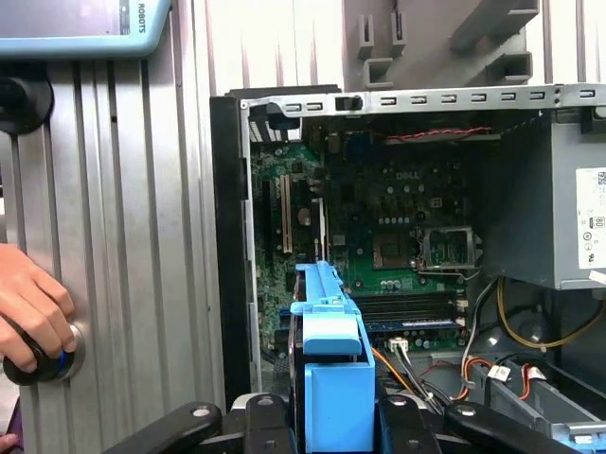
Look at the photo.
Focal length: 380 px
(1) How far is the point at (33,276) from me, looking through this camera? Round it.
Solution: 41 cm.
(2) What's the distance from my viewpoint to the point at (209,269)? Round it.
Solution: 45 cm.
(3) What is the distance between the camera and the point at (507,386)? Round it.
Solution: 39 cm.
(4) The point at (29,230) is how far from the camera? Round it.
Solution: 45 cm.
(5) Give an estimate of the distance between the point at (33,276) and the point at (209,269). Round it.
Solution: 19 cm.
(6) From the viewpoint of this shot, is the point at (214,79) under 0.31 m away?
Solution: Nope.
